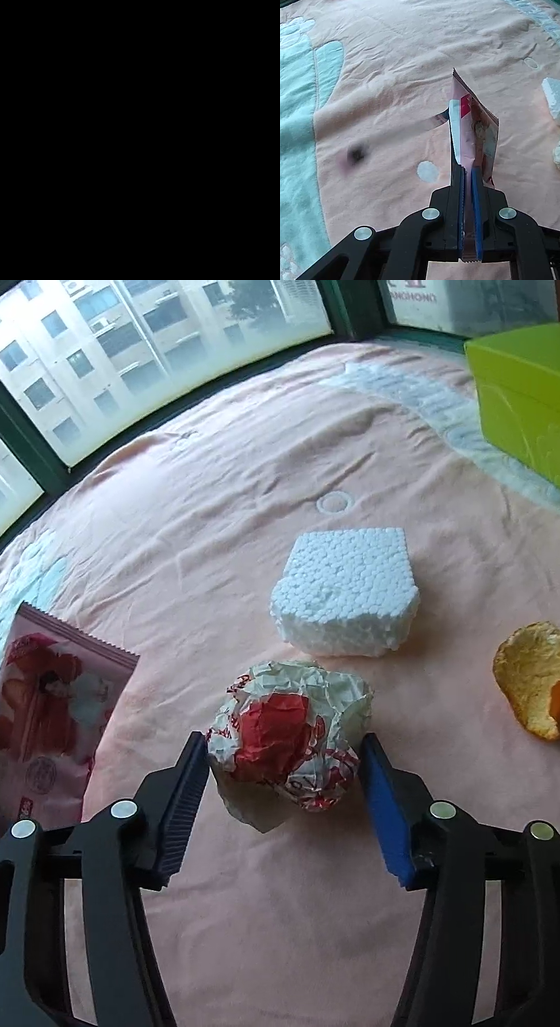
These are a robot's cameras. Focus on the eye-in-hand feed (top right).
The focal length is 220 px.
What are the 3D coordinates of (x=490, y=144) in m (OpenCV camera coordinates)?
(0.046, 0.003, 0.136)

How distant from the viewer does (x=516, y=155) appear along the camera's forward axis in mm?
204

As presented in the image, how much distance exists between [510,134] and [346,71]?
208 mm

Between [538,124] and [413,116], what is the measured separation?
14.5cm

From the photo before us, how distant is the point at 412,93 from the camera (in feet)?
0.777

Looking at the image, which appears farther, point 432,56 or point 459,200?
point 432,56

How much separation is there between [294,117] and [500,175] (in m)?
0.223

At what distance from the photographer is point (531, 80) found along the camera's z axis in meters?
0.261

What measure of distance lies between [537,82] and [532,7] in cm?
29.2

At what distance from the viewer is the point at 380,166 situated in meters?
0.196

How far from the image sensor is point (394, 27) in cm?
29.9

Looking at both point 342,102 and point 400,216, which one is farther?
point 342,102

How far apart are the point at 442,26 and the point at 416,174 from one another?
9.61 inches

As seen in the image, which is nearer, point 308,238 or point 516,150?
point 308,238

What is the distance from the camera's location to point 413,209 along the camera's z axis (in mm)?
178

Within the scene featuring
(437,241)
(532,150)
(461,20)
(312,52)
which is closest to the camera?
(437,241)

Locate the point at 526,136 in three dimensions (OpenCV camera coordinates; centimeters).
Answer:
(11.5, -0.2, 21.6)

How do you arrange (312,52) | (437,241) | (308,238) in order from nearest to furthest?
1. (437,241)
2. (308,238)
3. (312,52)

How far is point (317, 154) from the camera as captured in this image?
0.196 m

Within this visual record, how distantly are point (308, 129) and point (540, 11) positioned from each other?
0.527 metres

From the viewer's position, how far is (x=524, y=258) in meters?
0.051

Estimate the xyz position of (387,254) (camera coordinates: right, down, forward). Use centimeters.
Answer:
(-1.3, 4.1, 6.9)

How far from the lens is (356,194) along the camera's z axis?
0.596 feet
